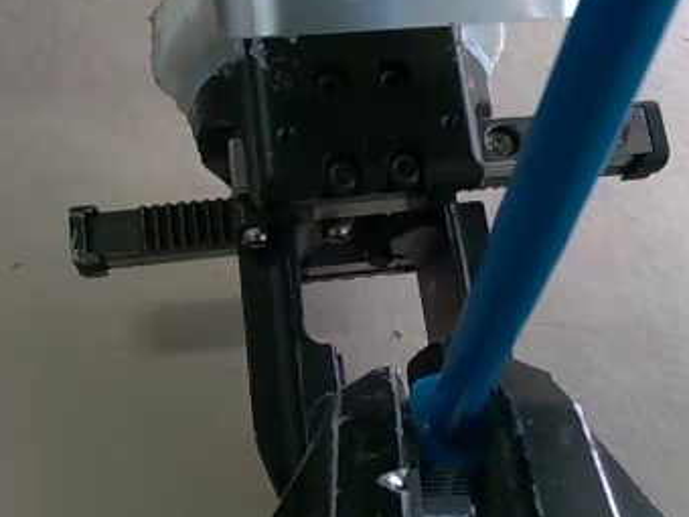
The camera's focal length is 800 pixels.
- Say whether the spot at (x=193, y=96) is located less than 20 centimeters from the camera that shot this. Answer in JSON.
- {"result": true}
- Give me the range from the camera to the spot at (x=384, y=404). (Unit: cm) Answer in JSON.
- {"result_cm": 7.6}
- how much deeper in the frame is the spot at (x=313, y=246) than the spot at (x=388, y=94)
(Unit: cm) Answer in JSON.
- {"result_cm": 2.4}
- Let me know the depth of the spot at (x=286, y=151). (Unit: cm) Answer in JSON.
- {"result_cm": 11.4}
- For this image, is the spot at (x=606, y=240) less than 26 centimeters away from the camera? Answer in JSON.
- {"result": true}
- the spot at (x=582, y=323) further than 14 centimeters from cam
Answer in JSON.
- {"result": true}
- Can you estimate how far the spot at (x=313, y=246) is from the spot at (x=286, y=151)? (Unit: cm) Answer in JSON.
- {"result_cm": 2.8}
